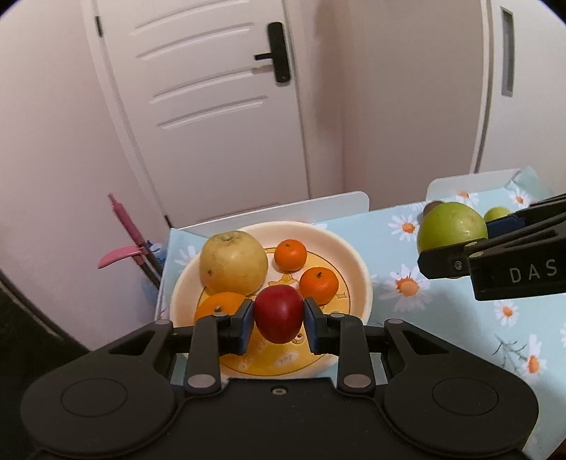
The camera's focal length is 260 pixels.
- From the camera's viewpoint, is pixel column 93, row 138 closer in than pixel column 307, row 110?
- Yes
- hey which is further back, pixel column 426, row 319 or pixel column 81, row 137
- Farther: pixel column 81, row 137
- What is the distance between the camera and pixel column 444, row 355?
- It's 6.6 centimetres away.
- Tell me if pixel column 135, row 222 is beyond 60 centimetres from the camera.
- Yes
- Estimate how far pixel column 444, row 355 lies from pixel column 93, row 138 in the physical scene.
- Roughly 113.8 centimetres.
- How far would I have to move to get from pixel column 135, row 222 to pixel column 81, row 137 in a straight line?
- 48.0 centimetres or so.
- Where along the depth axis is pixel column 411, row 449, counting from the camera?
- Maybe 3.7 centimetres.
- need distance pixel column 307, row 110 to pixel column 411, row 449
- That's roughly 121.0 centimetres.
